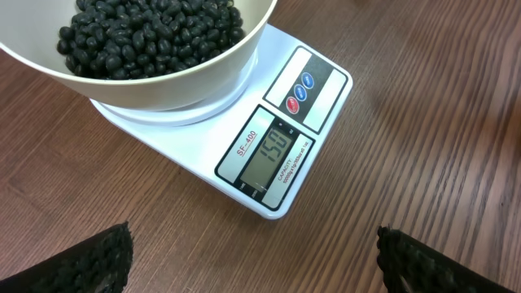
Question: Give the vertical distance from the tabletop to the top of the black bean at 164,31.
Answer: 2.5 in

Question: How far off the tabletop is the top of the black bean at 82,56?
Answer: 2.3 in

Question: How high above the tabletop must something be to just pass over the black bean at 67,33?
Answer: 2.3 in

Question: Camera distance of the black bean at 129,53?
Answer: 7.0 in

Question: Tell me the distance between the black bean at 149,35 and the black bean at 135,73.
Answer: 1.1 in

